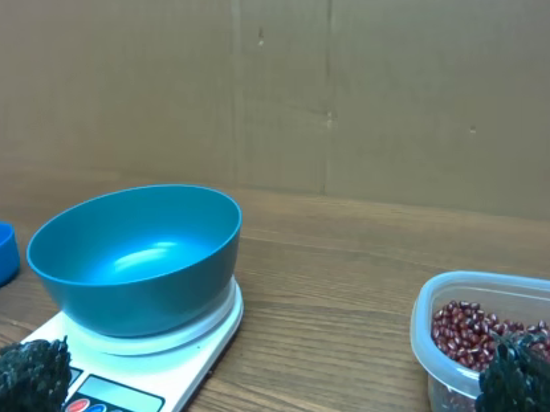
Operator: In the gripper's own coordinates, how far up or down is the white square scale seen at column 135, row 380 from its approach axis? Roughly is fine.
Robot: Down by 170 millimeters
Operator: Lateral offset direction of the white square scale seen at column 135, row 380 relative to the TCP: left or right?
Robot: Left
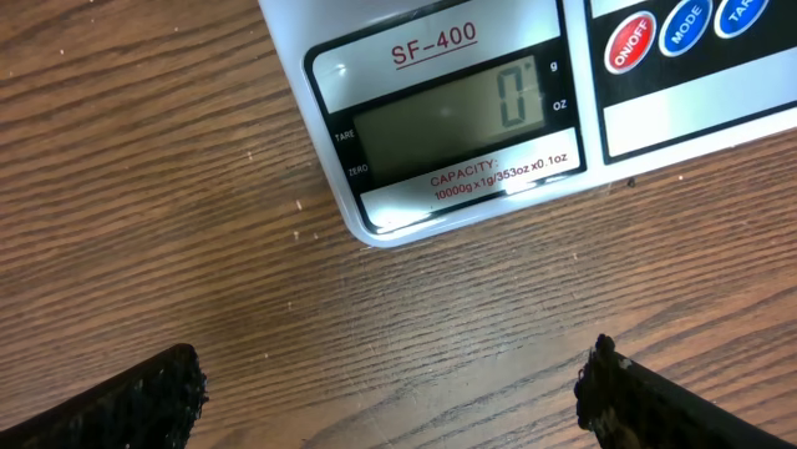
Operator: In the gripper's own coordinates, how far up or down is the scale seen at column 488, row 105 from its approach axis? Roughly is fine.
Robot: Up by 53 millimeters
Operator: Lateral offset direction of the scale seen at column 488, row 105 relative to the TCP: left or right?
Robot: Right
